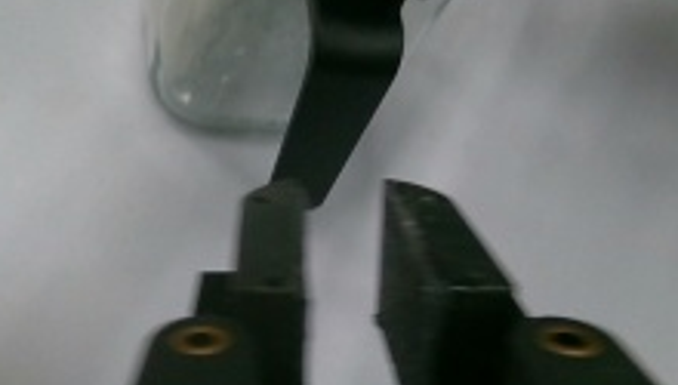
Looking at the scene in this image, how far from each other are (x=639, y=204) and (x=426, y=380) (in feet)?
0.601

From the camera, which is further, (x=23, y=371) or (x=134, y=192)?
(x=134, y=192)

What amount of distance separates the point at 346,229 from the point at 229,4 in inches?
2.85

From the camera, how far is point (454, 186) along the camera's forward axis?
217 millimetres

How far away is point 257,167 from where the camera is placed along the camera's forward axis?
0.197 m

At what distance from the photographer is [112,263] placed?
0.553ft

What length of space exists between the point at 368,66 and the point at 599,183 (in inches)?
5.20

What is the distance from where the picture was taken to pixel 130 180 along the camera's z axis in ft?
0.596

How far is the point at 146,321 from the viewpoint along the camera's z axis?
0.164 metres

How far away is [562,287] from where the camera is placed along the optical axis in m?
0.213

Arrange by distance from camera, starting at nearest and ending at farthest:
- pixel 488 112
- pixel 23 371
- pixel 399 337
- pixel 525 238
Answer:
1. pixel 399 337
2. pixel 23 371
3. pixel 525 238
4. pixel 488 112

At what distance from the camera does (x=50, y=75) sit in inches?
7.44

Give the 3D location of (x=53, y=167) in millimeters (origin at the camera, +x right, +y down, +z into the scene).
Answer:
(-78, -7, 175)

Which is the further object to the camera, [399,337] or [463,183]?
[463,183]

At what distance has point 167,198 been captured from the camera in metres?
0.183

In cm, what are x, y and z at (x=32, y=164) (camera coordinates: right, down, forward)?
(-8.3, -0.8, 17.4)

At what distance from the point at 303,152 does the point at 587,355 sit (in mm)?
97

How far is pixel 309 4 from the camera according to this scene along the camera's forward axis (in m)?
0.137

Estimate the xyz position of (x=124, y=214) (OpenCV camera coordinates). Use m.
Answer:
(-0.058, 0.006, 0.176)

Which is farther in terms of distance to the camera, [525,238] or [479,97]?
[479,97]

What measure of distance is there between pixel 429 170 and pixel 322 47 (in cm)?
9.1

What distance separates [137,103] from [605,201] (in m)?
0.158

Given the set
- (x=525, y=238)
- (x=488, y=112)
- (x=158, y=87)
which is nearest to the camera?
(x=158, y=87)
